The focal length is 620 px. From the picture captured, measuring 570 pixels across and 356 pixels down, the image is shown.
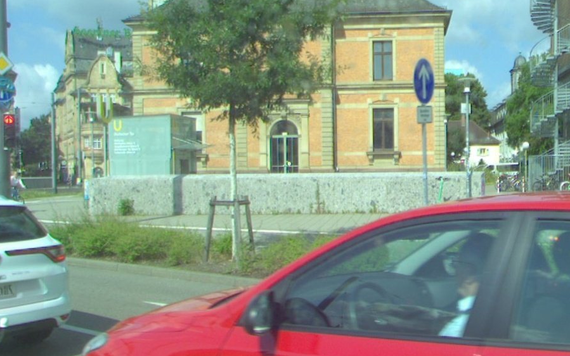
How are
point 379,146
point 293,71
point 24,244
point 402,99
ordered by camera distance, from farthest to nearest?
point 379,146 → point 402,99 → point 293,71 → point 24,244

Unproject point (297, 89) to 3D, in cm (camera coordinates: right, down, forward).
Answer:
(21, -129, 945)

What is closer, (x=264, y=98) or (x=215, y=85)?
(x=215, y=85)

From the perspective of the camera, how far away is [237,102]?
11.2m

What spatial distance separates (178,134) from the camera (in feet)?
106

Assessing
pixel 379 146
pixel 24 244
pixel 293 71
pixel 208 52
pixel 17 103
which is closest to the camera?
pixel 24 244

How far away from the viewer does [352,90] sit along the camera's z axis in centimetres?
3902

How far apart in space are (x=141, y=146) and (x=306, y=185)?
13.4 meters

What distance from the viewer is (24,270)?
5.47 metres

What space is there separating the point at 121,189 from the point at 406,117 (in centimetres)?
2032

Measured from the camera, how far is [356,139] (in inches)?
1536

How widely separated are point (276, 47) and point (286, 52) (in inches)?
17.6

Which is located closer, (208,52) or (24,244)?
(24,244)

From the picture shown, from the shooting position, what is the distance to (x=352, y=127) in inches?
1538

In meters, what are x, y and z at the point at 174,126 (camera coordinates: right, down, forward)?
(-5.38, -2.47, 31.82)

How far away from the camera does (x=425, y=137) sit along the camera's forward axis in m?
38.2

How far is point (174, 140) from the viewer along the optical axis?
3189 centimetres

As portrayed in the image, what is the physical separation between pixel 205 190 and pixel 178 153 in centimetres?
1005

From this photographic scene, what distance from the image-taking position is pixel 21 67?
1621 centimetres

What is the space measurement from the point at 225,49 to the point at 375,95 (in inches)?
1136

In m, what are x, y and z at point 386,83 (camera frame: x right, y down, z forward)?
(6.44, -5.69, 38.62)

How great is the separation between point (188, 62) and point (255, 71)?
1468 millimetres

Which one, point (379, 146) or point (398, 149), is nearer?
point (398, 149)
